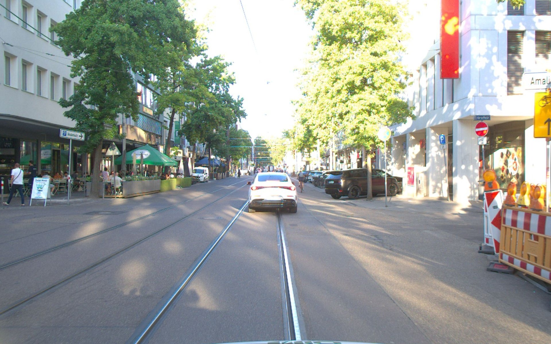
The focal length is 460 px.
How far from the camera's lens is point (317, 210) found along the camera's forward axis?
18501 mm

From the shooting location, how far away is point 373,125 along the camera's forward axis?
25613mm

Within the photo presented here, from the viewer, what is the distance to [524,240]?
7.14 metres

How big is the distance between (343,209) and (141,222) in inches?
332

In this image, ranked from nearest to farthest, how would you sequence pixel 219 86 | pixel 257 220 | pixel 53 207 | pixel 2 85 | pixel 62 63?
pixel 257 220
pixel 53 207
pixel 2 85
pixel 62 63
pixel 219 86

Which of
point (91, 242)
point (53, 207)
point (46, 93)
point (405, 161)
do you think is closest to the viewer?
point (91, 242)

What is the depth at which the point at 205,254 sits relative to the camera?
856 centimetres

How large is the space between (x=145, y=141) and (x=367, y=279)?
3749cm

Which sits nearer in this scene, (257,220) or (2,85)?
(257,220)

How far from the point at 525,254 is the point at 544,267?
939 mm

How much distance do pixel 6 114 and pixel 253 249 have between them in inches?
798

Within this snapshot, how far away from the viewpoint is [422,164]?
99.0 ft

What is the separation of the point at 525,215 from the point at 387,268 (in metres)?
2.22

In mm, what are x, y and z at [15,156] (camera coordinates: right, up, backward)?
(-15634, 723, -27377)

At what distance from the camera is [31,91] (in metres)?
26.5

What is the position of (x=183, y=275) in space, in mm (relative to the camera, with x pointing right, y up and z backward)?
(-1442, -1512, -6925)

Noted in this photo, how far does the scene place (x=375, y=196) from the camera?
92.4 feet

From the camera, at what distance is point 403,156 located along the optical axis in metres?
34.2

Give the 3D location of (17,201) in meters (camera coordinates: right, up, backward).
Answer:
(-12.43, -1.47, -21.98)

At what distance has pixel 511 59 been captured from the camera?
2099cm

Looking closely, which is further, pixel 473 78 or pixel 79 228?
pixel 473 78

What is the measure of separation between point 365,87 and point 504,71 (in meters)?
7.63

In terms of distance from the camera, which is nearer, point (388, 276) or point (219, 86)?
point (388, 276)
